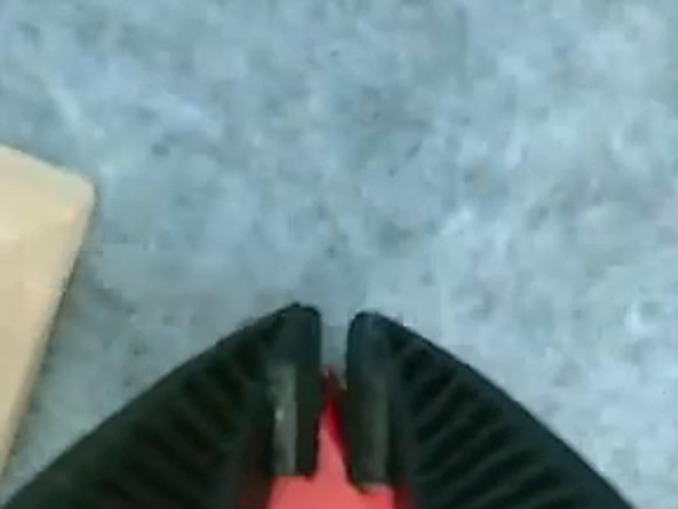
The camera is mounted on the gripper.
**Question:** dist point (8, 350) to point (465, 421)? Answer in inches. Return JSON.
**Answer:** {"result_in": 2.2}

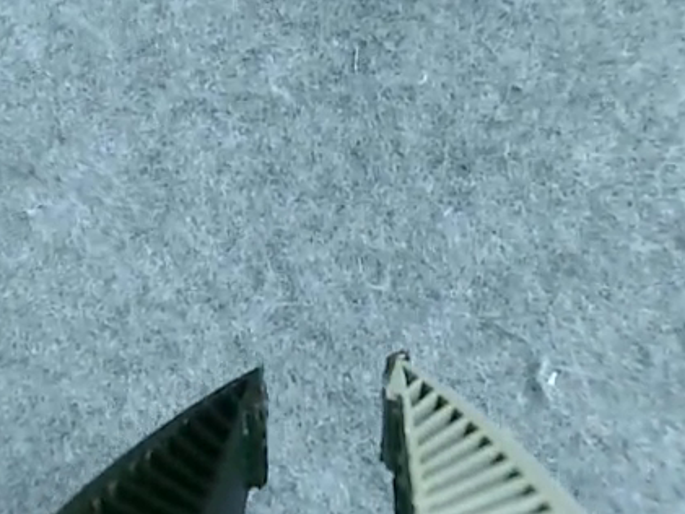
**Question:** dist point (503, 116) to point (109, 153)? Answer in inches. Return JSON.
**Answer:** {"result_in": 3.9}

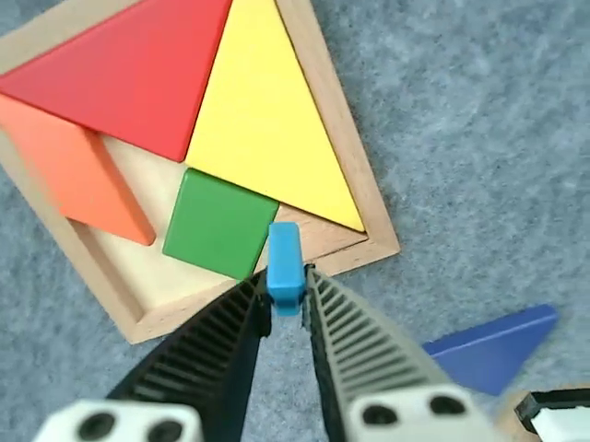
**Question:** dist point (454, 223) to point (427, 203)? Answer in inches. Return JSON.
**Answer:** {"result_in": 0.5}

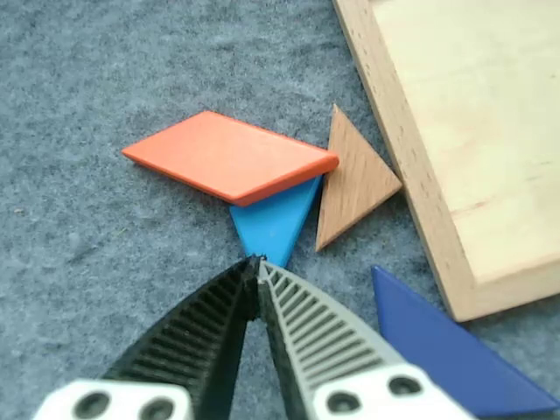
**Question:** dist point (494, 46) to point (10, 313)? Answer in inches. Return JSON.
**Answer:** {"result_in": 7.5}

